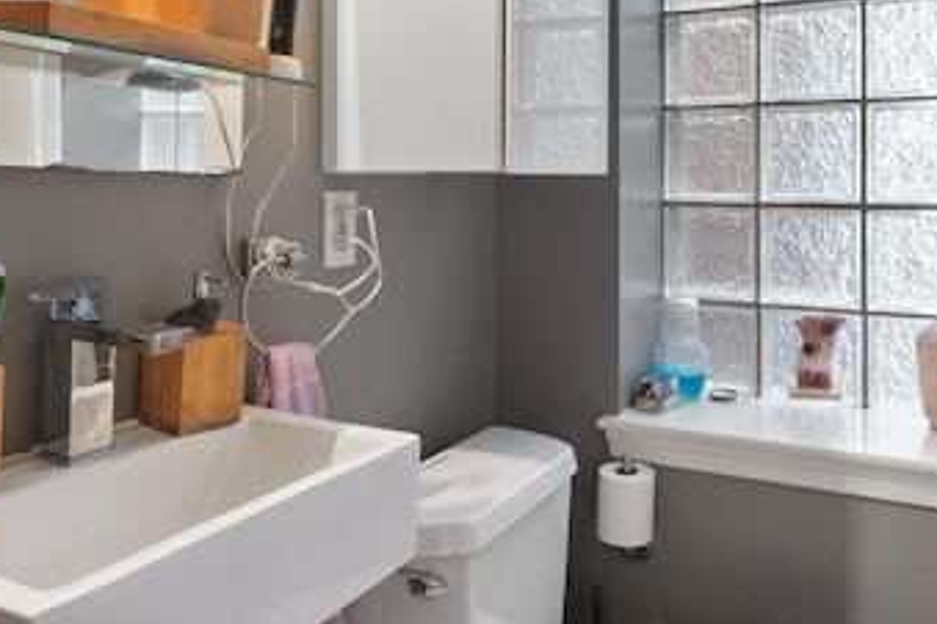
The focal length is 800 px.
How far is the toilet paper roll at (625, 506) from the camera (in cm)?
138.1
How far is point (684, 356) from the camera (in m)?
1.59
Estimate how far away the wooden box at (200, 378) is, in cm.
94.5
